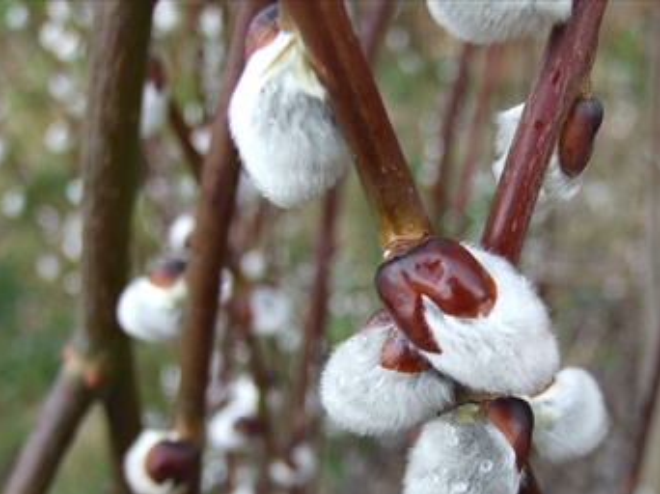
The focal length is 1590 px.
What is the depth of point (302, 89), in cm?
12.3
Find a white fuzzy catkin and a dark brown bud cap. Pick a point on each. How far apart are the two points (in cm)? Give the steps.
White fuzzy catkin: pixel (286, 124), depth ≈ 12.4 cm
Dark brown bud cap: pixel (433, 284), depth ≈ 11.5 cm
Offset across the image ≈ 1.7 cm
Depth offset = 12.4 - 11.5 = 0.9 cm
Straight-line distance = sqrt(offset across the image^2 + depth offset^2) = sqrt(1.7^2 + 0.9^2) = 1.9 cm
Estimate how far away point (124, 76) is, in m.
0.17
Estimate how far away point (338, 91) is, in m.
0.12
